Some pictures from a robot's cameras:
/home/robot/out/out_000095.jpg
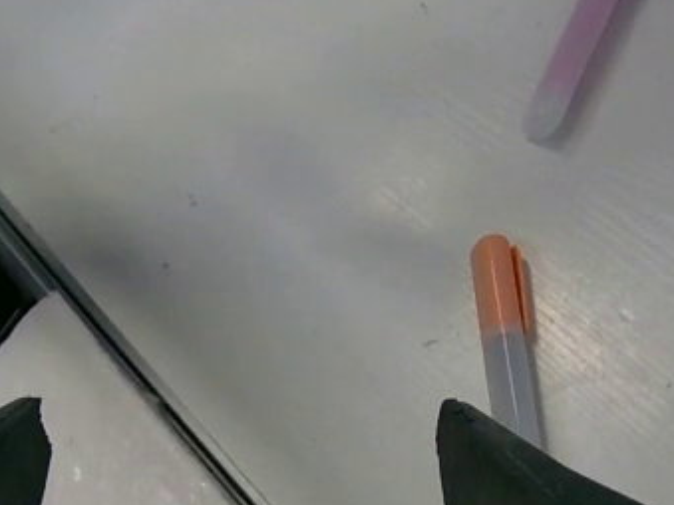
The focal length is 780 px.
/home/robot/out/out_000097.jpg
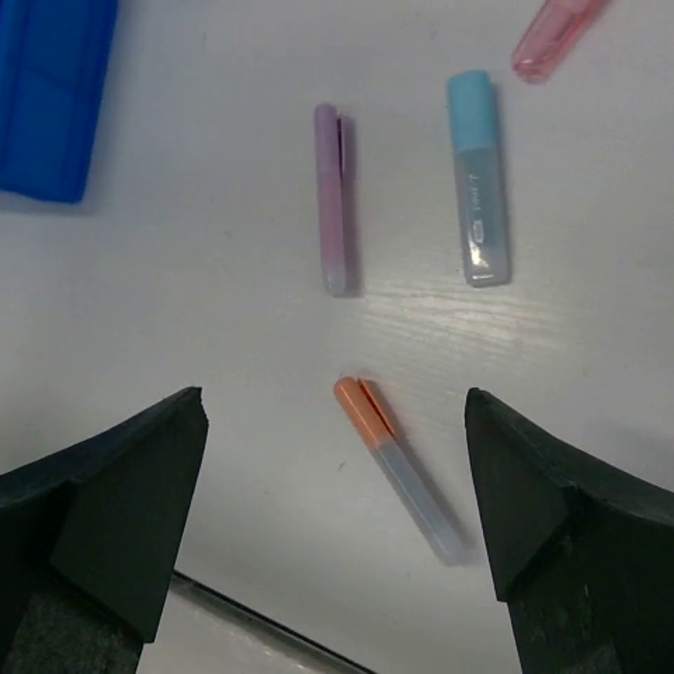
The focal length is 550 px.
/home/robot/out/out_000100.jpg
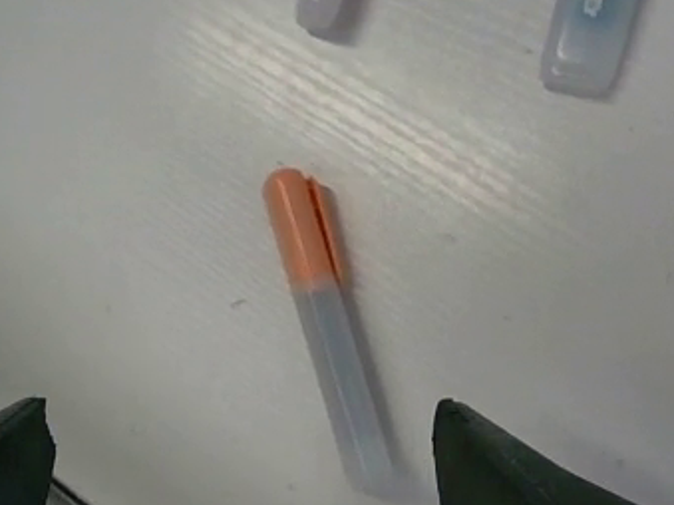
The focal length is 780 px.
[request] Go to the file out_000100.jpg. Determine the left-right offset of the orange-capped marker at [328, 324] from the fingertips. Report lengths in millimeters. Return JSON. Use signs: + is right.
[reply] {"right_mm": 26}
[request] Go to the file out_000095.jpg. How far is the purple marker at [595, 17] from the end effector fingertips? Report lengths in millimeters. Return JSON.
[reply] {"value_mm": 287}
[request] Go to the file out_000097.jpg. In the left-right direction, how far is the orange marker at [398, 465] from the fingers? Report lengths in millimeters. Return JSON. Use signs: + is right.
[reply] {"right_mm": 29}
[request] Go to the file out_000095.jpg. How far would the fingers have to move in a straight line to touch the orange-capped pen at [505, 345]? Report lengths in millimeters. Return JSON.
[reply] {"value_mm": 203}
